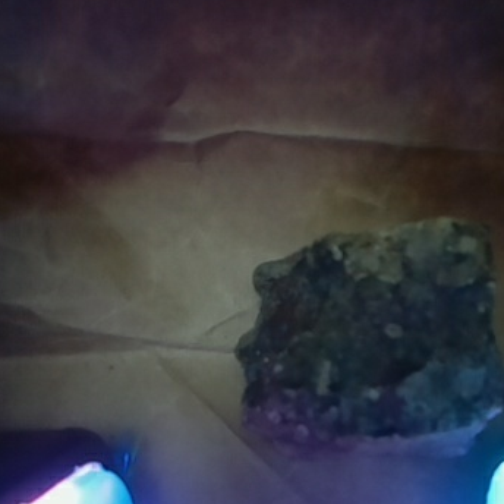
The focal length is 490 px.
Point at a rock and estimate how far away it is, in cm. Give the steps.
Position in the image: (369, 353)
Endpoints: (354, 235), (382, 452)
Span in the image = √((382 − 354)² + (452 − 235)²) = 219 px
Real span ≈ 2.6 cm
Distance from the camera = focal length × real span ÷ span in the image = 490 × 2.6 ÷ 219 = 5.8 cm
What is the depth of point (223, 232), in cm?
7.5
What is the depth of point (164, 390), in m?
0.069
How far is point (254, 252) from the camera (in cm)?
7.5
